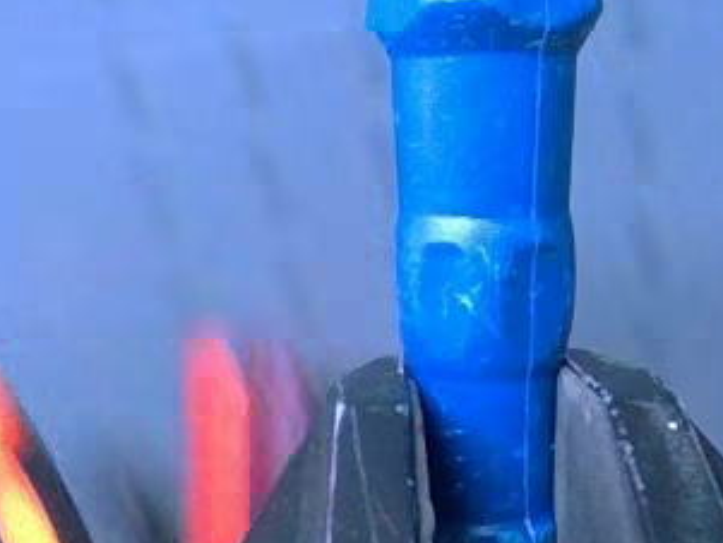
Operator: Calculate the distance from the spot at (632, 282) to the blue-handled screwdriver at (479, 183).
Robot: About 0.12m
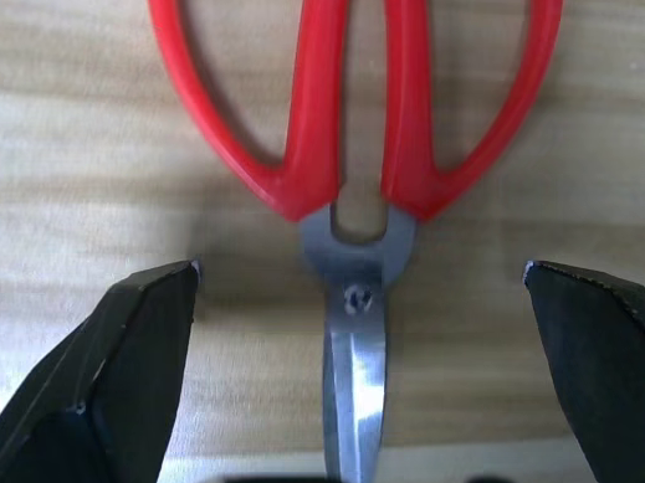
Operator: Calculate the distance from the red scissors at (320, 122) to the spot at (344, 106).
Robot: About 0.01m
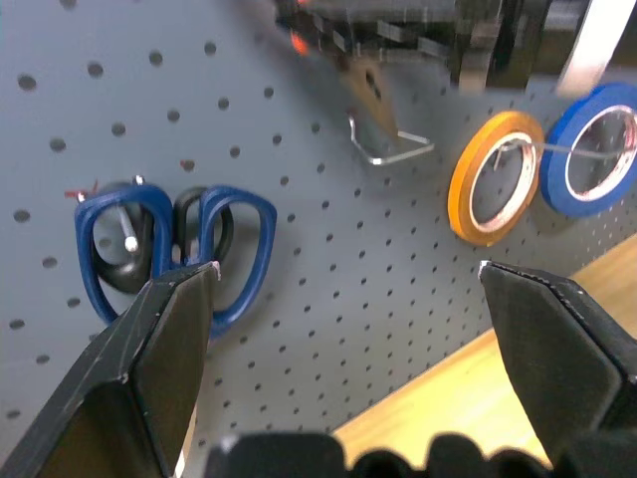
Operator: Calculate the distance from the bare metal hook at (379, 160) to the spot at (188, 370).
Robot: About 0.20m
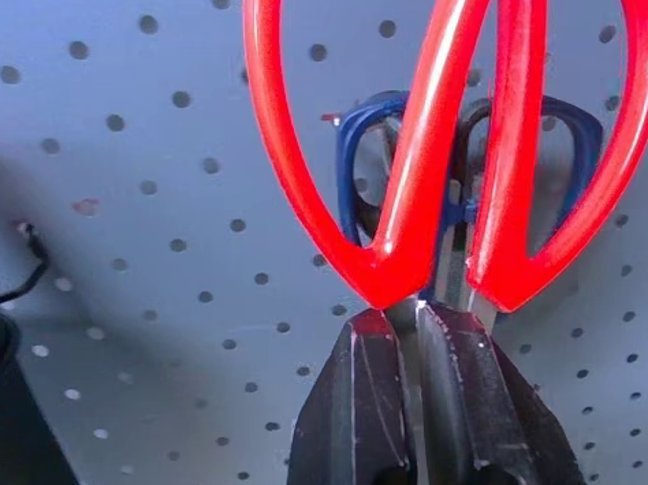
Operator: Calculate the distance from the spot at (479, 14) to the red handles at (509, 125).
Robot: About 0.02m
